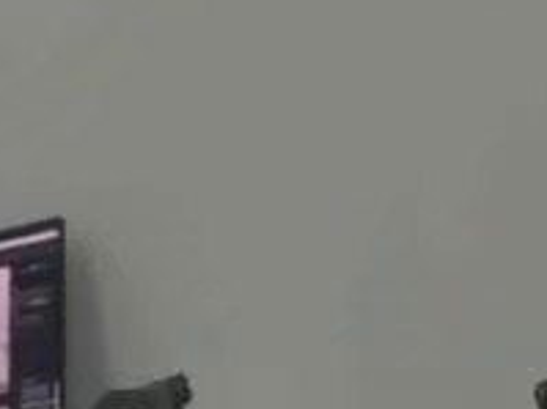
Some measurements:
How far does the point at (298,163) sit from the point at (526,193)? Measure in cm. About 20.3 centimeters
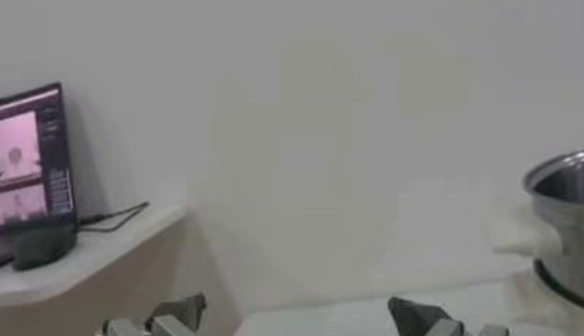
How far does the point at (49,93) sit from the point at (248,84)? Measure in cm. About 36.3 centimeters
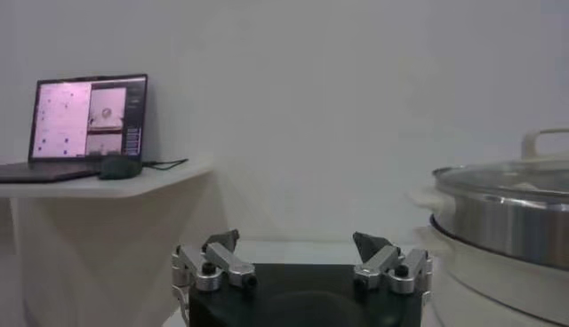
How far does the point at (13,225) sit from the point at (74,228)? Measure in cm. About 14.7 centimeters
